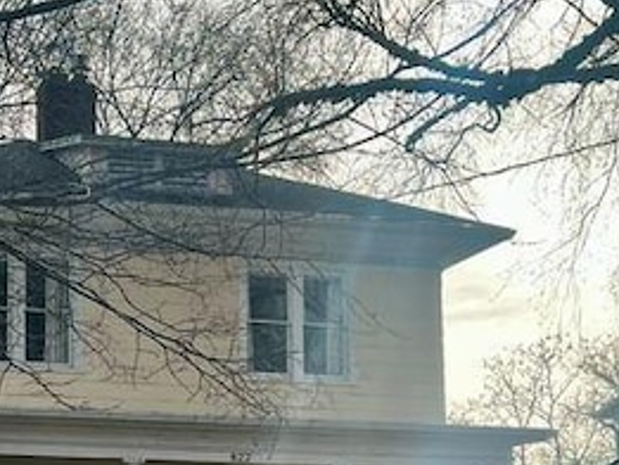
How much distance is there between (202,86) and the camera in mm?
10698

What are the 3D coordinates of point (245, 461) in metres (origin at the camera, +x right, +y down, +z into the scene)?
(-0.73, 2.63, 18.54)

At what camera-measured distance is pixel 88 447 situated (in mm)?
18537

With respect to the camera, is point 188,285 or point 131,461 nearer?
point 188,285

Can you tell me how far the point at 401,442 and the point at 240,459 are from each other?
2.81m

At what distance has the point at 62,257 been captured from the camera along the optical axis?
32.8ft

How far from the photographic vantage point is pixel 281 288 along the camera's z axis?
833 inches

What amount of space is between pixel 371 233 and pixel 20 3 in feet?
40.3

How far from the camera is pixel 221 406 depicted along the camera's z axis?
19793 mm

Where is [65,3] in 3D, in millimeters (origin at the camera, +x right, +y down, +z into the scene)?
(-1362, -1274, 9076)

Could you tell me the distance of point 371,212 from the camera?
2117cm

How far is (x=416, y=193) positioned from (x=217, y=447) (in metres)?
5.81

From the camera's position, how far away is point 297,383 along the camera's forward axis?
20.9m

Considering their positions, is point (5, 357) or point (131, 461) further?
point (131, 461)

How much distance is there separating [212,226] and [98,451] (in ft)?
25.4

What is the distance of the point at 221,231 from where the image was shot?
10.7 m

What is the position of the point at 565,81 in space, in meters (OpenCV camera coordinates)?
(2.33, -1.37, 15.22)

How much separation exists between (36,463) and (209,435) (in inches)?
93.2

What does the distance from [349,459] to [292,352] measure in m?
1.50

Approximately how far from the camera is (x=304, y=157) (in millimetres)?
10406
